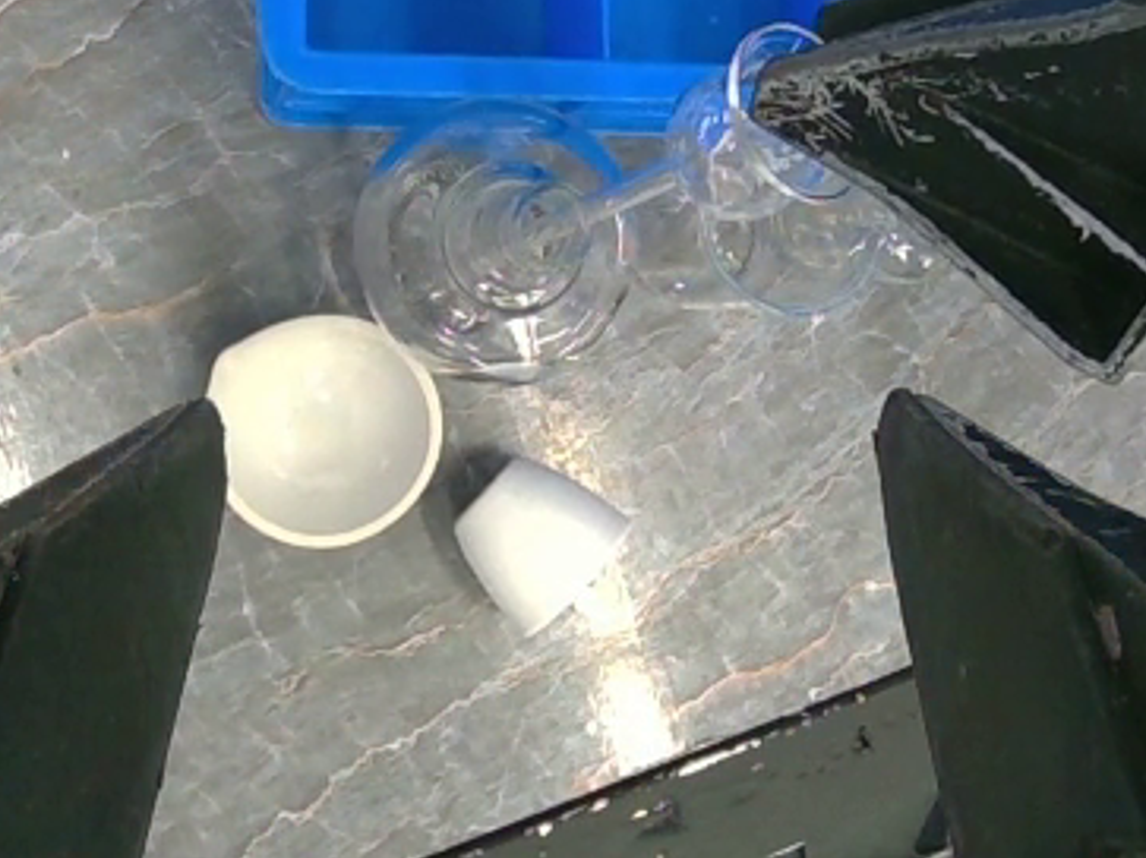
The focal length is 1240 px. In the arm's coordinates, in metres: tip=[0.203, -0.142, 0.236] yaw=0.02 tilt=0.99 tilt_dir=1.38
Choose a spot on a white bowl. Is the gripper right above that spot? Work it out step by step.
White bowl: at (333, 414)
Going straight down, the gripper lands at: (337, 397)
Offset right in the image: about -0.002 m
Offset up in the image: about -0.005 m
Image right, in the arm's axes = (cos(yaw), sin(yaw)) = (cos(0.02), sin(0.02)) = (1.000, 0.020)
Image up, in the arm's axes = (-sin(yaw), cos(yaw)) = (-0.020, 1.000)
Move = offset right * image right + offset up * image up = -0.002 * (1.000, 0.020) + (-0.005) * (-0.020, 1.000) = (-0.002, -0.005) m
New position = tip + move = (0.203, -0.142) + (-0.002, -0.005) = (0.201, -0.147) m
Distance to move = sqrt((-0.002)^2 + (-0.005)^2) = 0.005 m
Lined up (within 0.02 m)? 0.005 < 0.02, so yes
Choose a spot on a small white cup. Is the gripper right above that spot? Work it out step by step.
Small white cup: at (541, 537)
Going straight down, the gripper lands at: (337, 397)
Offset right in the image: about 0.054 m
Offset up in the image: about -0.040 m
Image right, in the arm's axes = (cos(yaw), sin(yaw)) = (cos(0.02), sin(0.02)) = (1.000, 0.020)
Image up, in the arm's axes = (-sin(yaw), cos(yaw)) = (-0.020, 1.000)
Move = offset right * image right + offset up * image up = 0.054 * (1.000, 0.020) + (-0.040) * (-0.020, 1.000) = (0.055, -0.039) m
New position = tip + move = (0.203, -0.142) + (0.055, -0.039) = (0.258, -0.181) m
Distance to move = sqrt(0.055^2 + (-0.039)^2) = 0.067 m
Lined up (within 0.02 m)? 0.067 >= 0.02, so no
